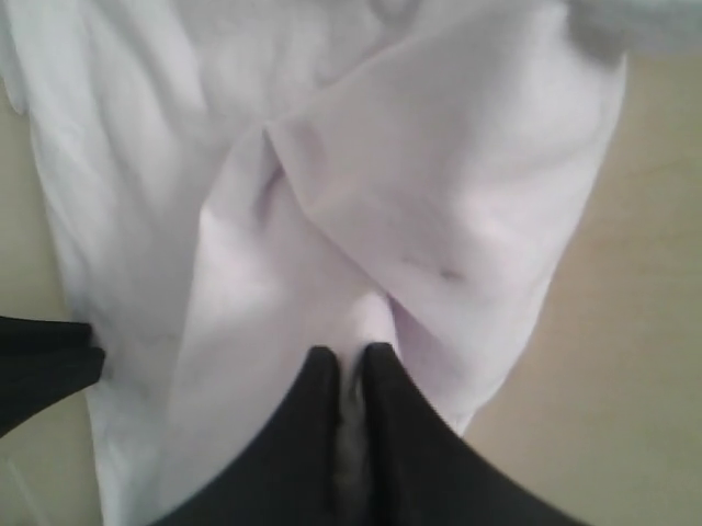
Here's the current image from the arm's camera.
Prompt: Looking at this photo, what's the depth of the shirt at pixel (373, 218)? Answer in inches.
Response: Estimated at 6.6 inches.

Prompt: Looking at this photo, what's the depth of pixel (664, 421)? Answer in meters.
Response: It's roughly 0.144 meters from the lens.

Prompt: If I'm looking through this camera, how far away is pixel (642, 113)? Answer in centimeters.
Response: It's about 13.4 centimeters away.

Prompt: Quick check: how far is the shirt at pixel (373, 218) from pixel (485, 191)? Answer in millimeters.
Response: Somewhere around 36 millimeters.

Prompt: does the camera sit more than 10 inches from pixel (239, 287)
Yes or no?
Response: no

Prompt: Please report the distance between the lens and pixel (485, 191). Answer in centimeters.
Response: Pixel (485, 191) sits about 14.8 centimeters away.

